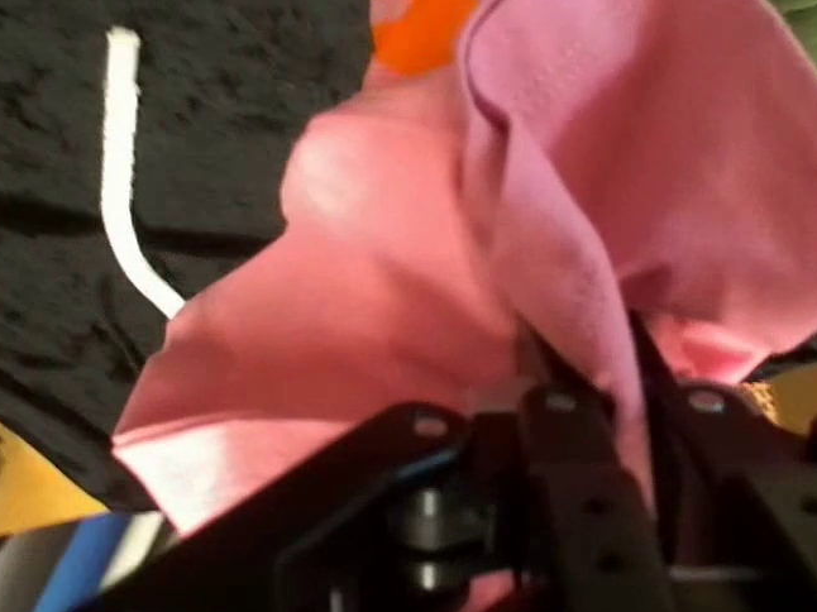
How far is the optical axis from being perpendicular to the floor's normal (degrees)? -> 45
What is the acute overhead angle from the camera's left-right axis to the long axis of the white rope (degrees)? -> 89
